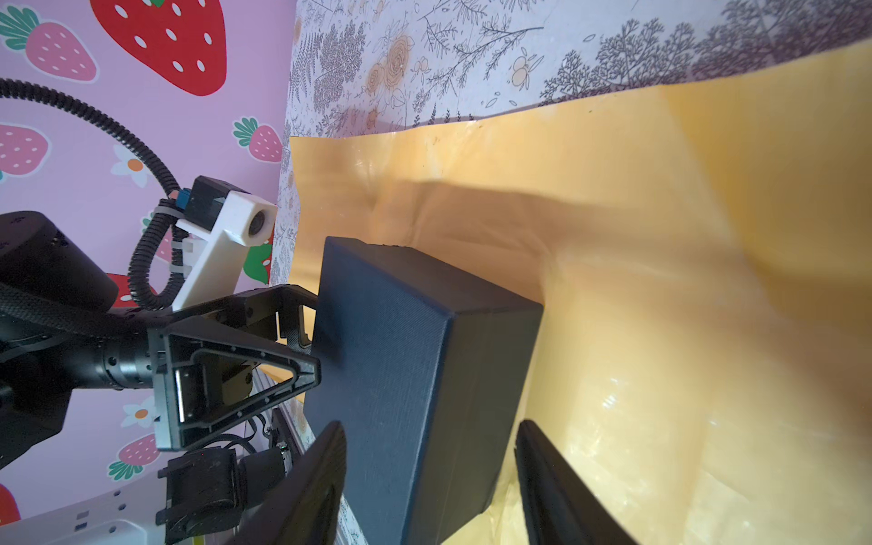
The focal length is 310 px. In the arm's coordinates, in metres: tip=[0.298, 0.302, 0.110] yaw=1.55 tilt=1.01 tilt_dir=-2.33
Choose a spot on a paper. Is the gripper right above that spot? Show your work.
Paper: at (670, 210)
Going straight down, the gripper lands at: (569, 387)
Offset right in the image ~ 0.049 m
Offset up in the image ~ 0.075 m
Image right, in the arm's axes = (cos(yaw), sin(yaw)) = (cos(1.55), sin(1.55)) = (0.021, 1.000)
Image up, in the arm's axes = (-sin(yaw), cos(yaw)) = (-1.000, 0.021)
Move = offset right * image right + offset up * image up = 0.049 * (0.021, 1.000) + 0.075 * (-1.000, 0.021) = (-0.074, 0.051) m
Target = tip + move = (0.298, 0.302) + (-0.074, 0.051) = (0.224, 0.353) m
Length of the move = sqrt((-0.074)**2 + 0.051**2) = 0.090 m
Lined up (within 0.02 m)? 0.090 >= 0.02, so no
